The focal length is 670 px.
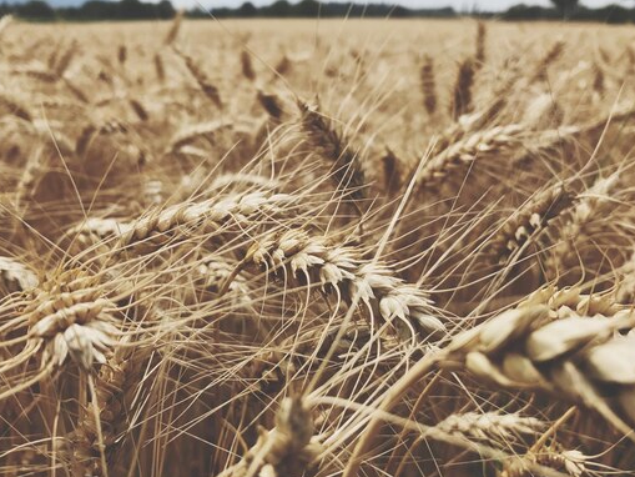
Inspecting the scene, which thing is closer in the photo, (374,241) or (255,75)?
(374,241)

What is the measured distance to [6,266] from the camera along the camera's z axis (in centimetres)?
125

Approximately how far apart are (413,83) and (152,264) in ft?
11.5

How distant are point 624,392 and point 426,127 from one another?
2615 millimetres

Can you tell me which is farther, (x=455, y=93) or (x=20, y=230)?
(x=455, y=93)

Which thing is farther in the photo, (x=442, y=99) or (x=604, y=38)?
(x=604, y=38)

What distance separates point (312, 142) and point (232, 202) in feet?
1.86

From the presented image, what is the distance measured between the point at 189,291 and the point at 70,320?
680mm

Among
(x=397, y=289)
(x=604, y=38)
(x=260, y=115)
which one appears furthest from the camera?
(x=604, y=38)

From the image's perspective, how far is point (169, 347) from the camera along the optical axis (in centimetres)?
109

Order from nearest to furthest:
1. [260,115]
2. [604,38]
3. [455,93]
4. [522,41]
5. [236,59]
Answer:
[455,93]
[260,115]
[522,41]
[236,59]
[604,38]

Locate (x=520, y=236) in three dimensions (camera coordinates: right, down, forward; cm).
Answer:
(45, 0, 149)

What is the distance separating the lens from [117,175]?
2788mm

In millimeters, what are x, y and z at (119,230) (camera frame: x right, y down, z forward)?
(-347, -14, 1150)

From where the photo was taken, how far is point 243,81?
4.21 metres

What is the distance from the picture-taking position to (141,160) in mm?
2481

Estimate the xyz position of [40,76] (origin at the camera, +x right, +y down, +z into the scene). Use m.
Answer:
(-1.61, -0.94, 3.82)

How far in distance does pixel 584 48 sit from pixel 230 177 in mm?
4768

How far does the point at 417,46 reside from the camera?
7.29 m

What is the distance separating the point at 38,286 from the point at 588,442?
4.20 ft

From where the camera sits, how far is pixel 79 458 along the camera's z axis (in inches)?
37.8

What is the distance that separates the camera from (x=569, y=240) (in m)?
1.46

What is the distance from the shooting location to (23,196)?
2027mm
